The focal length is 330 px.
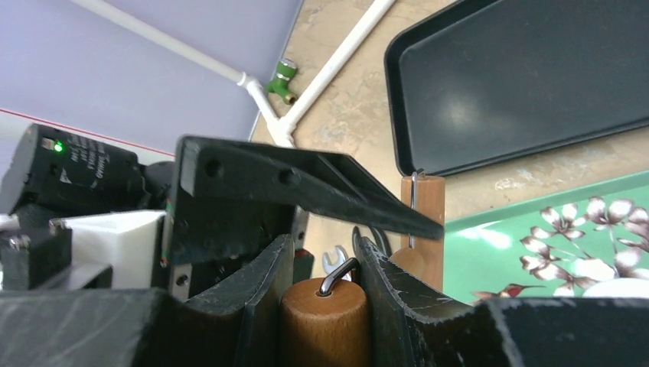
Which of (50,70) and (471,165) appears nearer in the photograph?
(471,165)

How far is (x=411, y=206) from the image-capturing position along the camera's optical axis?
18.9 cm

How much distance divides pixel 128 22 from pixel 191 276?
584 millimetres

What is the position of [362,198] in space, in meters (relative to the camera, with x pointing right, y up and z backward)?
(0.016, -0.005, -0.169)

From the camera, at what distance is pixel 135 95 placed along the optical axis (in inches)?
24.59

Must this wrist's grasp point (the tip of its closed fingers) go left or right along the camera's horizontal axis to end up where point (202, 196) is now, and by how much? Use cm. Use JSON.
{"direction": "left", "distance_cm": 5.8}

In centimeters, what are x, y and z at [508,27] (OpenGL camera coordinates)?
(22.9, 20.8, -42.3)

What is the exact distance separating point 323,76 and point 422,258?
0.501m

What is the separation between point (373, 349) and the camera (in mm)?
101

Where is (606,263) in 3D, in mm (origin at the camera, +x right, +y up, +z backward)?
(267, -73, -317)

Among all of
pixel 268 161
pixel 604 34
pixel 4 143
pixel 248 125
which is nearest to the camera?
pixel 268 161

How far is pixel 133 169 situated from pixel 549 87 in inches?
16.76

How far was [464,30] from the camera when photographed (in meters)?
0.463

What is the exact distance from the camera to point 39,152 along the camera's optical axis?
0.542 feet

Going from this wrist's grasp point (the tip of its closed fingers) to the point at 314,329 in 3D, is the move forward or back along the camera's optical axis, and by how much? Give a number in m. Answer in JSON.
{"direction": "back", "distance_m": 0.057}

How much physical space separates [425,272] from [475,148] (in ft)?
0.989

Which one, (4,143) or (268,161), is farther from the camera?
(4,143)

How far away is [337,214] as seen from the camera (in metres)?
0.158

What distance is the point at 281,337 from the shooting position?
0.099m

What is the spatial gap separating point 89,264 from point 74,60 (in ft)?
1.913

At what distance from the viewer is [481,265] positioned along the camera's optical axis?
390 millimetres

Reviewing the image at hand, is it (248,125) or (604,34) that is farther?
(248,125)

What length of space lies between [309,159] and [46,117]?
595mm

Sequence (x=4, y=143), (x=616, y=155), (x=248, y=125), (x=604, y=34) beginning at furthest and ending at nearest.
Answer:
(x=248, y=125), (x=4, y=143), (x=604, y=34), (x=616, y=155)

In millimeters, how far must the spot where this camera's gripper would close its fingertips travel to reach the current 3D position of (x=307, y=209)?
21

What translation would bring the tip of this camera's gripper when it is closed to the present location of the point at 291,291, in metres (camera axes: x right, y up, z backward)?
(-0.011, -0.007, 0.041)

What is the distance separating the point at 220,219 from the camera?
0.543 ft
